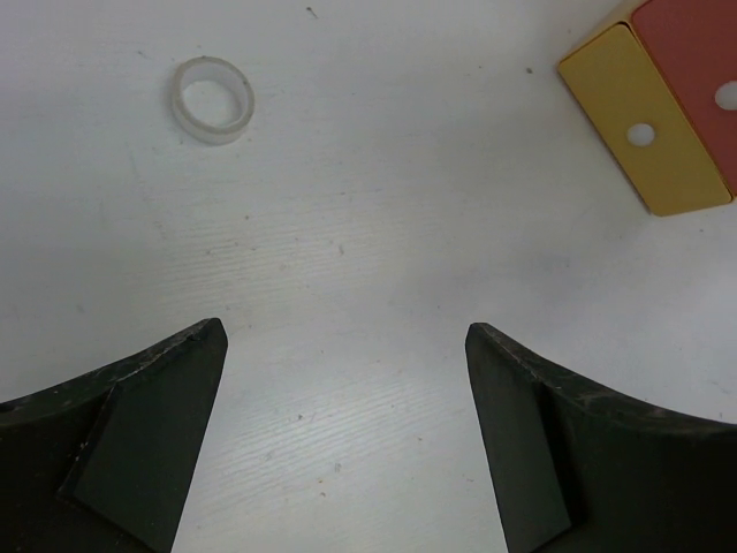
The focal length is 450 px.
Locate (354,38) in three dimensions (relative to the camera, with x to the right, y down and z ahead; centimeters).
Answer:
(-0.4, -18.5, 34.2)

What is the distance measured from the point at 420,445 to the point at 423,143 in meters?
0.232

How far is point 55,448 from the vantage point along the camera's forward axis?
0.231 ft

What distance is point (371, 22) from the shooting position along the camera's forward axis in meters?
0.350

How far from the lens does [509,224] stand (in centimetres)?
38.5

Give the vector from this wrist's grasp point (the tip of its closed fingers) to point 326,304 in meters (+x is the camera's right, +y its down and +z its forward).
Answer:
(-0.018, 0.000, 0.167)

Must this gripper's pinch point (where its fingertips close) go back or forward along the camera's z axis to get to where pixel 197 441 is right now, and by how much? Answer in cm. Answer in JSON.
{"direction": "back", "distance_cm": 1.9}

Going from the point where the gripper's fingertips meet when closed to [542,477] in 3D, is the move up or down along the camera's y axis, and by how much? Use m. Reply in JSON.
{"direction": "down", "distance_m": 0.022}

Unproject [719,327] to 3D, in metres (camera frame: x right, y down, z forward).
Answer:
(0.389, 0.051, 0.484)

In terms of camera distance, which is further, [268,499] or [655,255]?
[655,255]

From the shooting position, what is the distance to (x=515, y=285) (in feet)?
1.252

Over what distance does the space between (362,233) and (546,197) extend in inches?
7.27

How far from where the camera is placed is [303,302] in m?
0.310

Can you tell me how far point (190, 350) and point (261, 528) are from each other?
21.5cm

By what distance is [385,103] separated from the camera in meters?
0.348

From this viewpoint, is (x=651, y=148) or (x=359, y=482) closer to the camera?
(x=359, y=482)

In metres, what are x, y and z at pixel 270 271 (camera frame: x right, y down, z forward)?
(-0.060, -0.006, 0.303)

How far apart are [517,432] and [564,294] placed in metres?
0.335

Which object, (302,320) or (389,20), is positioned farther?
(389,20)

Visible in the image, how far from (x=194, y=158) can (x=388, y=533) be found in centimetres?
29.0

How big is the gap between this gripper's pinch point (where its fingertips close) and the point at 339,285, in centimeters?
17.2

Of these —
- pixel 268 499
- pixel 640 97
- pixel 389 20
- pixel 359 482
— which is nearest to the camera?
pixel 268 499

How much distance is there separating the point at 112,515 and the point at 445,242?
305mm

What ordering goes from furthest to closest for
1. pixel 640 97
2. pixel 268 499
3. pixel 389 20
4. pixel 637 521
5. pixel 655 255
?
pixel 655 255
pixel 640 97
pixel 389 20
pixel 268 499
pixel 637 521

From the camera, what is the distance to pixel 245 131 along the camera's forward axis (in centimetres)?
30.5

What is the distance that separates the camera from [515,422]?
104 mm

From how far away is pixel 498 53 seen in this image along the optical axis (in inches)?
15.60
